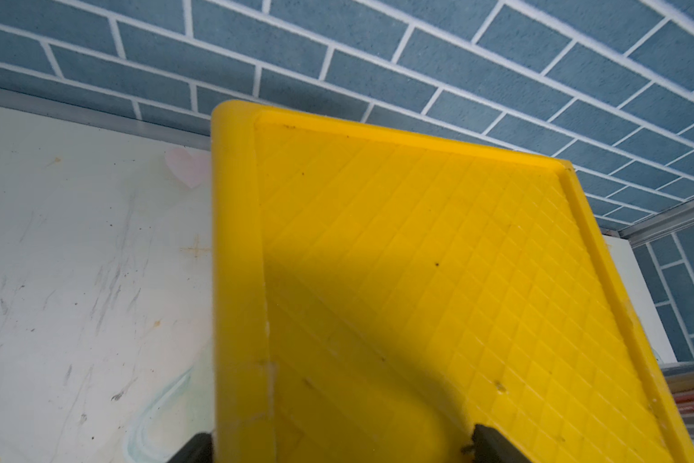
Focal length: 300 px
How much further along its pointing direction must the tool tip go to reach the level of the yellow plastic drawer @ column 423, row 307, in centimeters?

2.6 centimeters more.

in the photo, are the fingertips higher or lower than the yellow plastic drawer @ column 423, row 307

In the photo, the fingertips appear lower than the yellow plastic drawer @ column 423, row 307.

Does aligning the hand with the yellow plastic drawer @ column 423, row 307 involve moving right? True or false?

true

